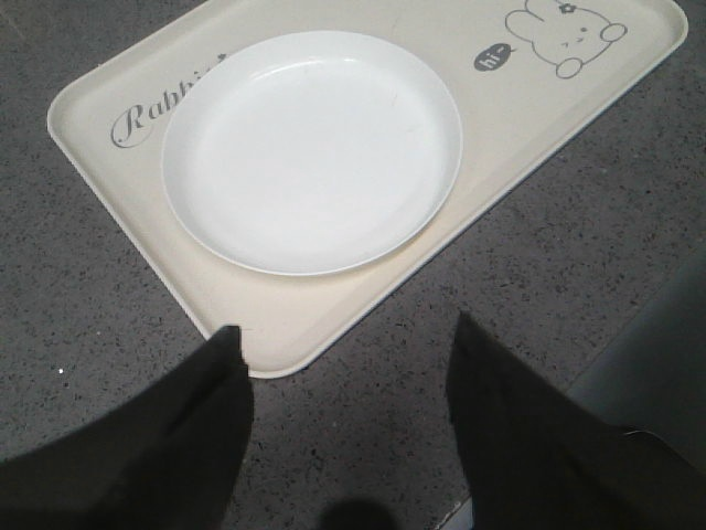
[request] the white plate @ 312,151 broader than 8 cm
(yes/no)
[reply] yes
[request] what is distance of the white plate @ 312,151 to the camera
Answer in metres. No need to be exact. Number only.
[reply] 0.35
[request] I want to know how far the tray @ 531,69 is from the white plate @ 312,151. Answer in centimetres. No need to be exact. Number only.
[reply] 16
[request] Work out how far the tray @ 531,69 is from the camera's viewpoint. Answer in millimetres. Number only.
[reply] 366
